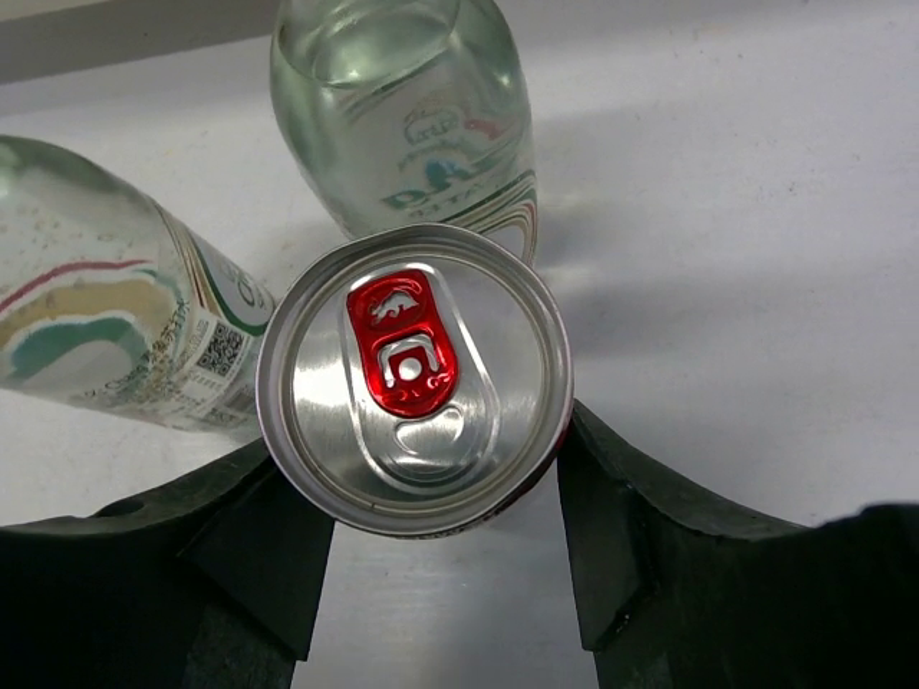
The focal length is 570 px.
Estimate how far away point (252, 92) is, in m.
0.288
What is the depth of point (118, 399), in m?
0.157
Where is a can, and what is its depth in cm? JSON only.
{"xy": [412, 388], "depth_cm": 9.0}
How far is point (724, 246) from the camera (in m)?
0.227
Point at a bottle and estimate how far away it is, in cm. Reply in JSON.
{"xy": [399, 101], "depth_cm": 11.6}
